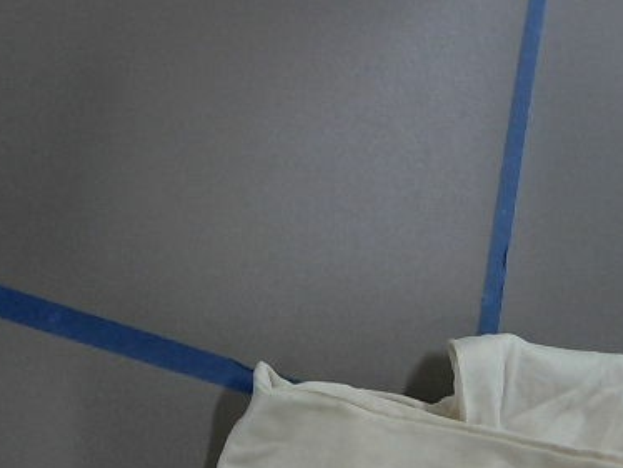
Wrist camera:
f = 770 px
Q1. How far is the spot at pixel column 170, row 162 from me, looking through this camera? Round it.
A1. 29 cm.

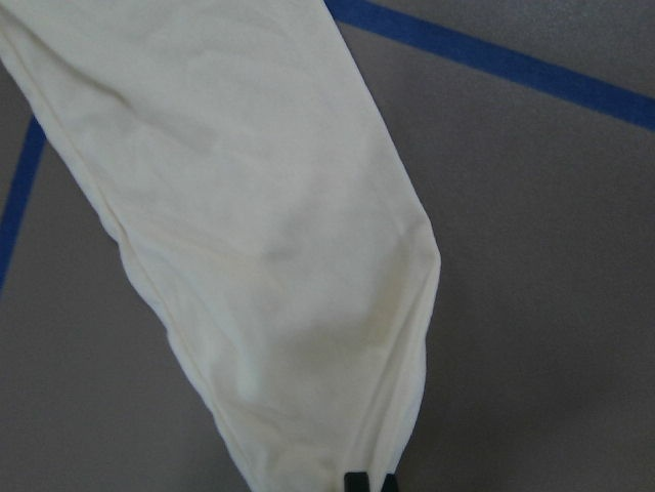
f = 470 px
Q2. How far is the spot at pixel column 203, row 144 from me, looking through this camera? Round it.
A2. 19 cm.

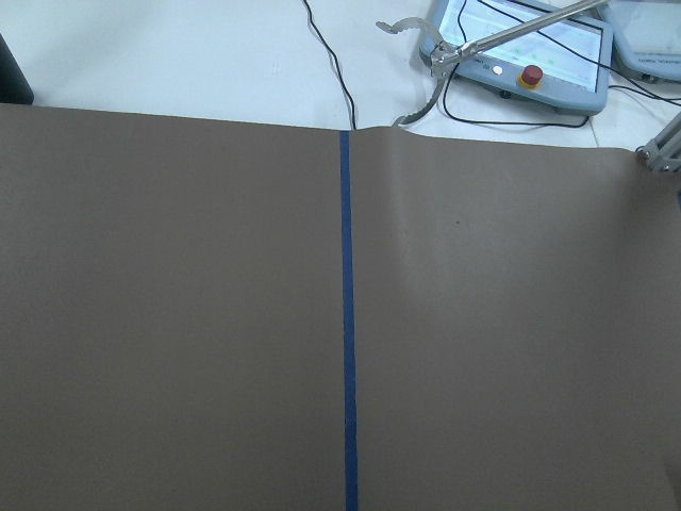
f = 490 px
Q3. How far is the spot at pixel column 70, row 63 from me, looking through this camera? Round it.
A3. 63 cm.

